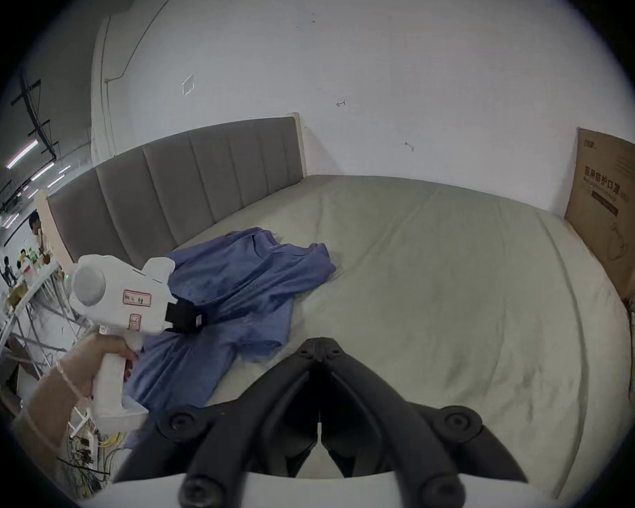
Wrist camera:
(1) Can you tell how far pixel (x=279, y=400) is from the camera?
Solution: Somewhere near 5.9 centimetres.
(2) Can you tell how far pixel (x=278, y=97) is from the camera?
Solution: Somewhere near 92.7 centimetres.
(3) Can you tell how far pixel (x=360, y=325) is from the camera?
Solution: Somewhere near 25.7 centimetres.
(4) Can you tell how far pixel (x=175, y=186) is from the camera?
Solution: Somewhere near 50.4 centimetres.
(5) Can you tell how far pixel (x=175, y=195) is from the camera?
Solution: Somewhere near 51.3 centimetres.
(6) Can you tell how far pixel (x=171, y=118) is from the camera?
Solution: Somewhere near 142.6 centimetres.
